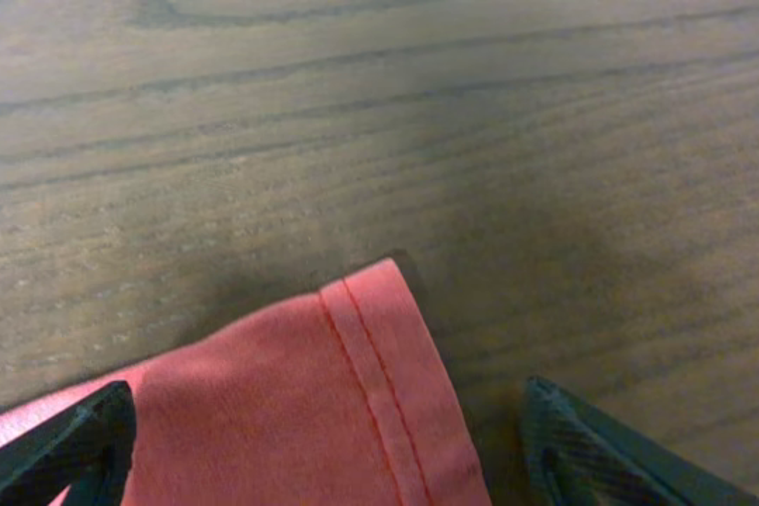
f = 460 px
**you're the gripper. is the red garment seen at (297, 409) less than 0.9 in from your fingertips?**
Yes

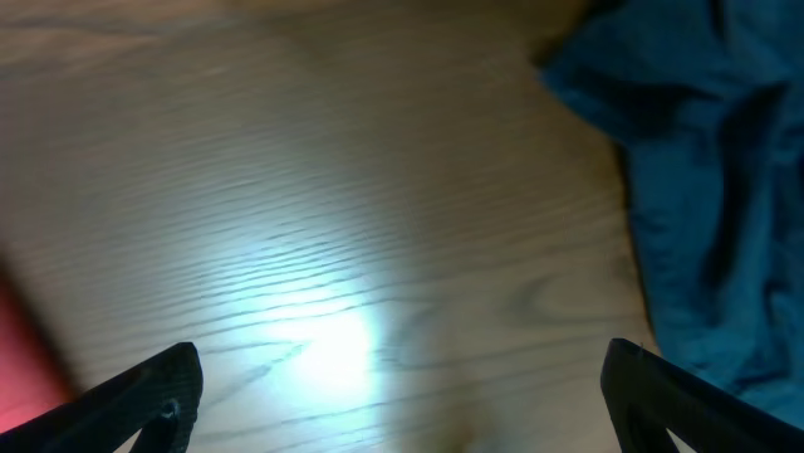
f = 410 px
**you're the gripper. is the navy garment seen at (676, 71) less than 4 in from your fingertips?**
No

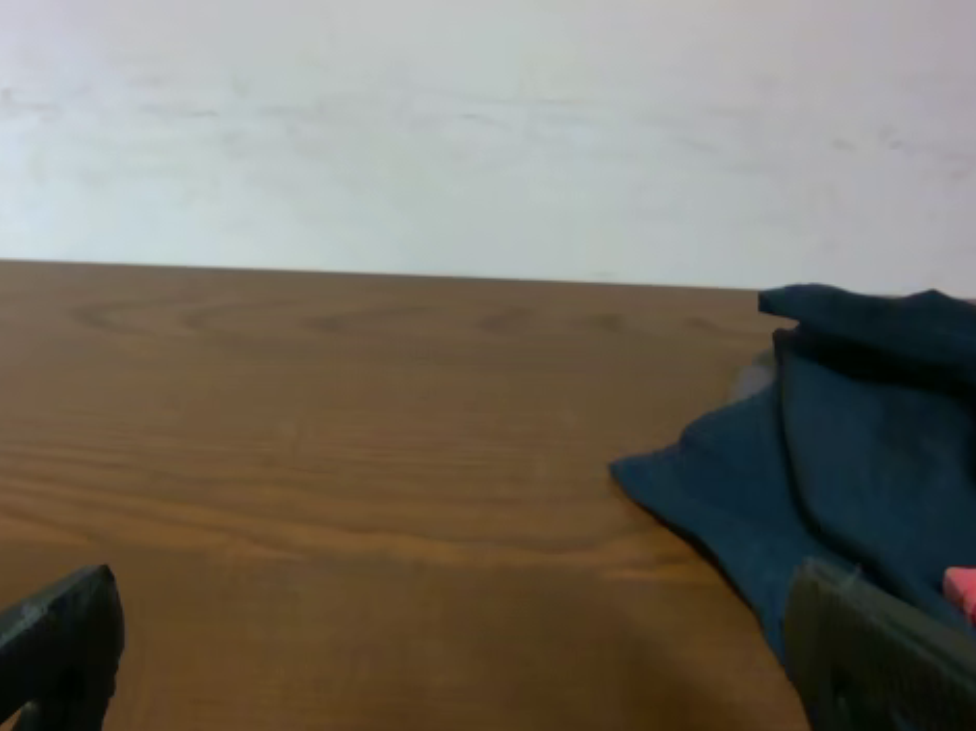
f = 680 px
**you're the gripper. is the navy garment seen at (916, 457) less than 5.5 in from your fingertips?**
No

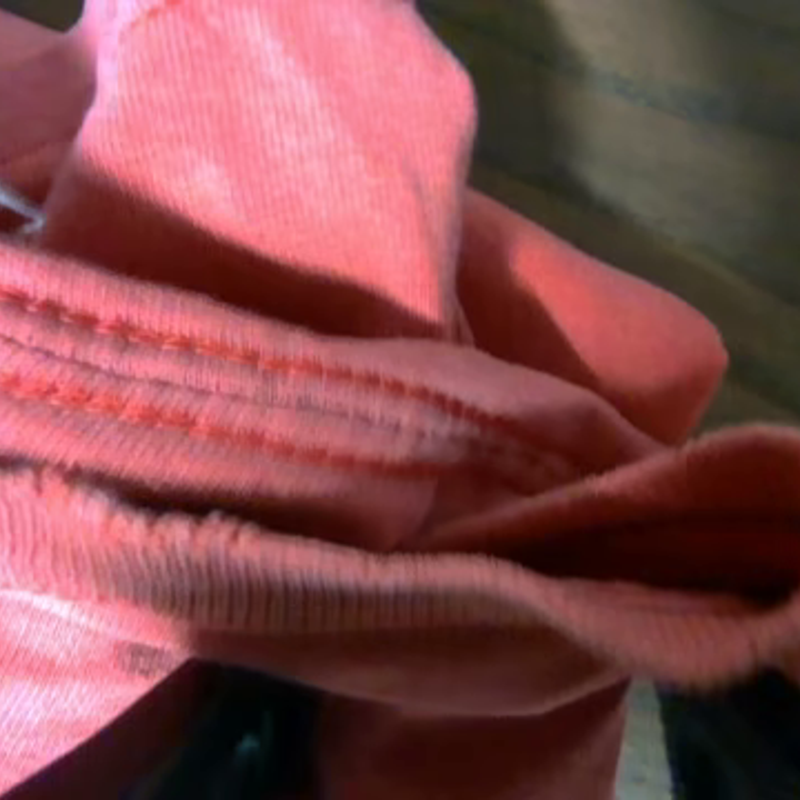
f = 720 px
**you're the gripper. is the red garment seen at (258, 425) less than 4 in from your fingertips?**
Yes

